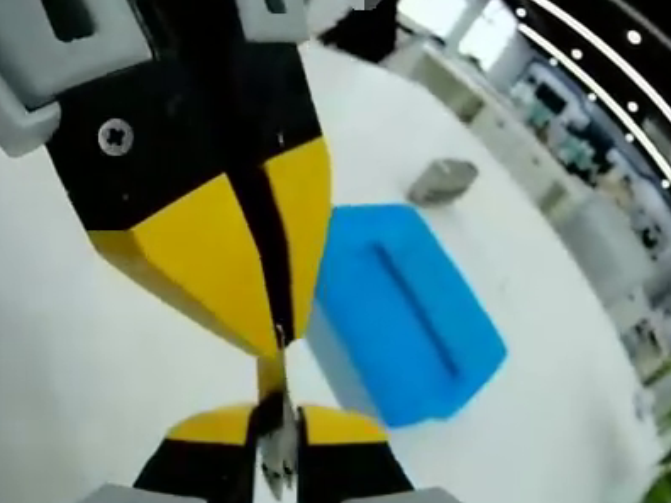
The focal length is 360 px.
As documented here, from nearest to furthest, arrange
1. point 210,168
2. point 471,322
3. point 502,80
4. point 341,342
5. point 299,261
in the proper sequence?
point 210,168 → point 299,261 → point 341,342 → point 471,322 → point 502,80

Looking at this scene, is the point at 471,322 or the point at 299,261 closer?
the point at 299,261

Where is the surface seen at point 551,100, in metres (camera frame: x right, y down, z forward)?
(3.040, -1.931, 3.920)

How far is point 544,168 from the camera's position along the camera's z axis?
2.143 metres

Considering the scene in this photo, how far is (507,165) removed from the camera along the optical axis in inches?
91.47

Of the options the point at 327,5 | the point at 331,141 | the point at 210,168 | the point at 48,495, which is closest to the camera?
the point at 210,168

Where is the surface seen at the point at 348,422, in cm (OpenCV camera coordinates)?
(0.5, 4.6, 9.0)

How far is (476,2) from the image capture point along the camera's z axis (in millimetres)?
4044

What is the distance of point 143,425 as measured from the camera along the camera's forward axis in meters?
0.150

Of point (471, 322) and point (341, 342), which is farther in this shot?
point (471, 322)

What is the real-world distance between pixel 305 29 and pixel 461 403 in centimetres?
22.3

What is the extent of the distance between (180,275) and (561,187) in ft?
9.048

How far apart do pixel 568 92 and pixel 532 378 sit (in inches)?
224.90

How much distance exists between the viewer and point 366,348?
0.239 meters

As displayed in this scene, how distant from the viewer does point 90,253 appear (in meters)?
0.187

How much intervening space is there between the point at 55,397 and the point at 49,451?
0.099 ft

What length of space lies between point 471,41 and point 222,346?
581.7 cm

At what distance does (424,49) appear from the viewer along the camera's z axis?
2665 millimetres

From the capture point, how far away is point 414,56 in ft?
8.730

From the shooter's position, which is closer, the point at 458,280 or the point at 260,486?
the point at 260,486

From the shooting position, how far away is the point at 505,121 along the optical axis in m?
2.290

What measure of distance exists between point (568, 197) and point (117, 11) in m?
2.885

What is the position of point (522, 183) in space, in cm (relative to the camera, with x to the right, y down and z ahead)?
(134.8, -44.7, 226.7)
